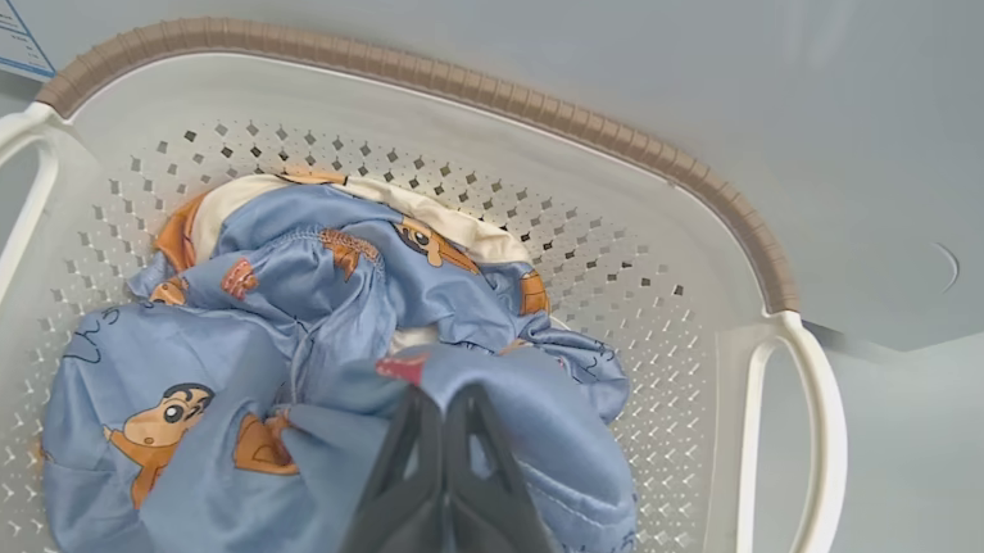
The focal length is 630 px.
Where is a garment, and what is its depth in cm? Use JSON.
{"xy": [232, 379], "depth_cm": 23.1}
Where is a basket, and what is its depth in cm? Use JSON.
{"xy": [209, 99], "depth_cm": 24.1}
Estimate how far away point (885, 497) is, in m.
0.39
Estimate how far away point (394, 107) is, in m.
0.25
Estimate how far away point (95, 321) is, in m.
0.24
